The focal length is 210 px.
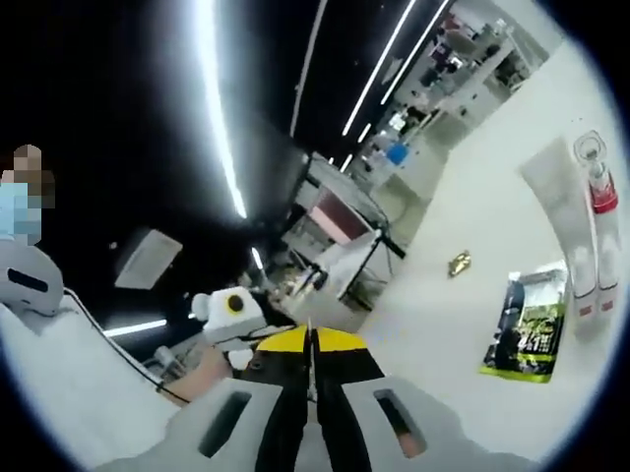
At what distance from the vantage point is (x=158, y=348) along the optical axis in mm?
3754

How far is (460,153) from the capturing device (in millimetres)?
755

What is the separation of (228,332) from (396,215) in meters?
3.729

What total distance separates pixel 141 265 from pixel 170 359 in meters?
3.757

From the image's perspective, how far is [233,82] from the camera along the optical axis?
1.910m

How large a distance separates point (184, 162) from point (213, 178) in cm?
52.6

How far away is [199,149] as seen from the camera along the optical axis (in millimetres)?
2092

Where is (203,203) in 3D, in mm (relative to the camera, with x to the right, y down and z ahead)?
(-1581, -501, 2741)

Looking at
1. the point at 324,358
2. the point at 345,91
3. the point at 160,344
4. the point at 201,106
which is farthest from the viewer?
the point at 160,344

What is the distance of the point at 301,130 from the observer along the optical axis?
13.207 feet

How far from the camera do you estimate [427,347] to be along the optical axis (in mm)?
295

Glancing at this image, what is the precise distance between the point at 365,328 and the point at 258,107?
3071 mm

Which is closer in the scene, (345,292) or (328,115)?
(345,292)

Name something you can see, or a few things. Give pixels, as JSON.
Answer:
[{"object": "green packet", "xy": [529, 325]}]

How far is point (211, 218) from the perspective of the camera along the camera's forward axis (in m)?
3.082

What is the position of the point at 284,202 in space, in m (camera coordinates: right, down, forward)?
(-0.106, -0.142, 0.830)

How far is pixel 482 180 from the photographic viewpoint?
454mm

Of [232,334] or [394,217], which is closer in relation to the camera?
[232,334]
